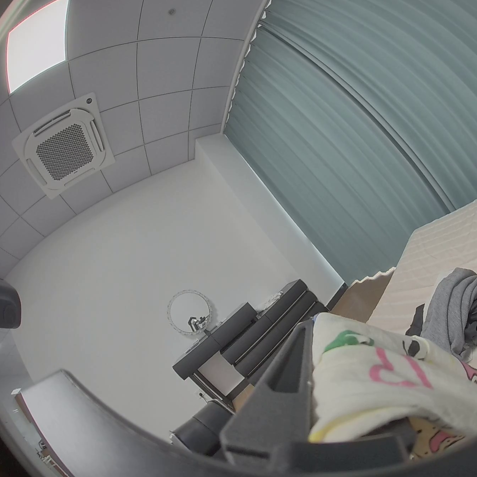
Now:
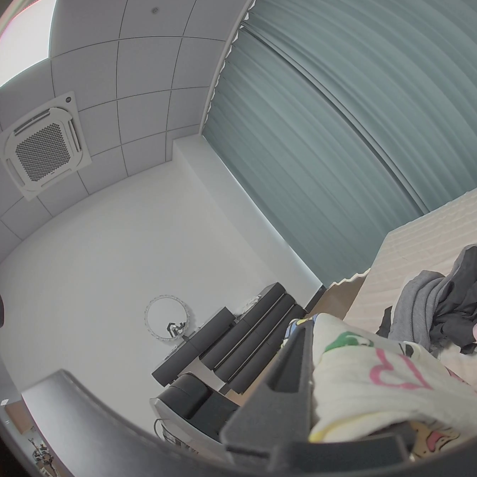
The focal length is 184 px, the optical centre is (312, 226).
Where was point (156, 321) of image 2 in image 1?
[178, 315]
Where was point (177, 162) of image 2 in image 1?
[200, 161]
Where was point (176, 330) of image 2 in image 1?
[197, 324]
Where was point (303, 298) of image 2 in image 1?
[325, 295]
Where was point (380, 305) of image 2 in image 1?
[410, 303]
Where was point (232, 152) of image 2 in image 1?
[254, 150]
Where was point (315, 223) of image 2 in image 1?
[338, 220]
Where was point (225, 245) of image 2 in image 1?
[248, 241]
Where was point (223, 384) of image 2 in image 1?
[242, 378]
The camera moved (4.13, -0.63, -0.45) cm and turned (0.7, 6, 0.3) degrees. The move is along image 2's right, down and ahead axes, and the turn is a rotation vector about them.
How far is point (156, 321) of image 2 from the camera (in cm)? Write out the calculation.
Match in image 1: (178, 315)
Lens distortion: too large to triangulate
Depth ~ 144.3 cm
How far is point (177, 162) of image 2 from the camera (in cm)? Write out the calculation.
Match in image 1: (200, 161)
Lens distortion: too large to triangulate
Depth ~ 219.8 cm
